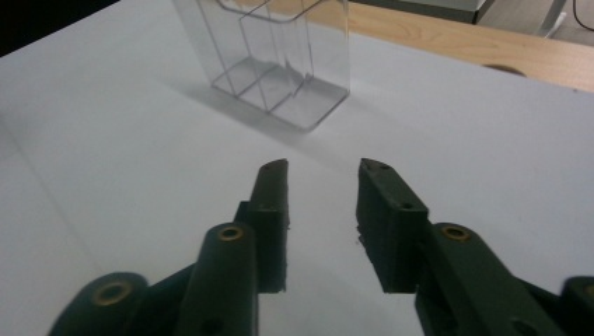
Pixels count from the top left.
Operator: what depth is the point at (322,105) at
Robot: 23.0 cm
Operator: Distance between the point at (321,51) and the point at (321,56) please
Robot: 0.4 cm
Operator: Which is the closer of the two, the point at (321,56) or the point at (512,56)?
Robot: The point at (321,56)
Operator: Which is farther out, the point at (317,221) or the point at (230,95)?
Robot: The point at (230,95)
Operator: What's the depth to the point at (321,51)?
Robot: 20.2 cm
Operator: What's the depth of the point at (153,158) in this frame?
Robot: 24.1 cm
Operator: If you measured straight from the point at (322,105) to the point at (153,158) with a ruler, what would you get?
Robot: 14.0 cm
